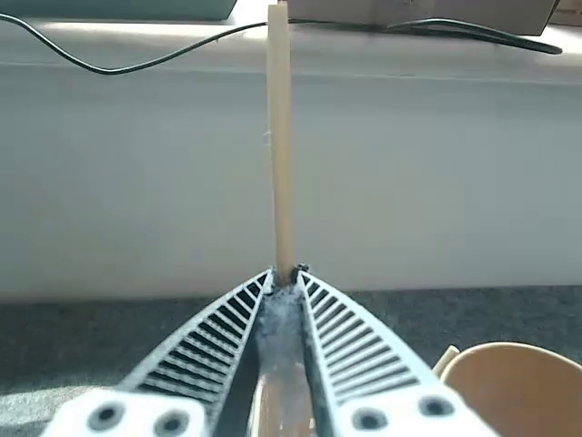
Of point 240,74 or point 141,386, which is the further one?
point 240,74

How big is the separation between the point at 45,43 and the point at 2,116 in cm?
10.3

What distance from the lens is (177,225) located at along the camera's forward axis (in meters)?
0.384

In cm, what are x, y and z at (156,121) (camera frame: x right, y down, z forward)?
(-10.6, -7.7, 32.6)

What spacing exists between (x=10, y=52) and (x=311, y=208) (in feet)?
0.835

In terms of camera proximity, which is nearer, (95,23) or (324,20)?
(95,23)

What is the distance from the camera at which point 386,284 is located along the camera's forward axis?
45.6 cm

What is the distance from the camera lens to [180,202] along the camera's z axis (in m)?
0.370

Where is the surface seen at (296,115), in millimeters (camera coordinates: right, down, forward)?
(5, -84, 334)

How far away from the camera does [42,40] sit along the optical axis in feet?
0.804

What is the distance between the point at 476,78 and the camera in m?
0.325

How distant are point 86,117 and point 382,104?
23.3cm

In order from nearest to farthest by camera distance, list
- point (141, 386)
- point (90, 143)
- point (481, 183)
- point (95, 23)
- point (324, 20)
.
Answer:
point (141, 386) < point (95, 23) < point (324, 20) < point (90, 143) < point (481, 183)

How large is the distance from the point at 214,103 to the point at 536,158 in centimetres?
29.1

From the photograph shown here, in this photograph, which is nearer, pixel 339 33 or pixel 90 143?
pixel 339 33

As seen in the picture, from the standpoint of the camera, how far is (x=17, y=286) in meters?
0.406

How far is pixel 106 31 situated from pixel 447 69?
0.787ft

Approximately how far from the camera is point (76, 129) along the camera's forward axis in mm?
324

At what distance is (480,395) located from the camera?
0.187m

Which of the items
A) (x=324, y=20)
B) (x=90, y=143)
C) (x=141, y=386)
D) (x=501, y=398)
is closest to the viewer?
(x=141, y=386)

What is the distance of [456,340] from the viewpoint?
40.7 centimetres

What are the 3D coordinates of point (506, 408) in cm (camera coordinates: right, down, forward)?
(10.0, 8.7, 19.0)
